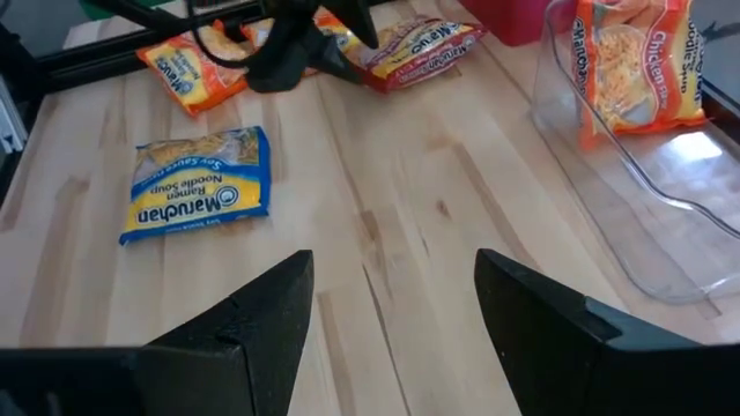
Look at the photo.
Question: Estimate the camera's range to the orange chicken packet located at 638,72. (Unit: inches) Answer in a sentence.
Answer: The distance from the camera to the orange chicken packet located at 638,72 is 13 inches.

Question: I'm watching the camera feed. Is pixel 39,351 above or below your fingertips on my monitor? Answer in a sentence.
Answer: In the frame, pixel 39,351 is below the fingertips.

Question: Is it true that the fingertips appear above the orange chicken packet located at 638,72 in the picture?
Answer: No.

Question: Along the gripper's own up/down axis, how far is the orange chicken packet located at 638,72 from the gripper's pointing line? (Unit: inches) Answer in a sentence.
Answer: Aligning the fingers with the orange chicken packet located at 638,72, as seen in the wrist camera, takes a vertical move of 2 inches up.

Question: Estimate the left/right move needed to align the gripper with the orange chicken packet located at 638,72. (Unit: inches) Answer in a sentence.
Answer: The off-center distance of the orange chicken packet located at 638,72 from the gripper centerline is 9 inches to the right.

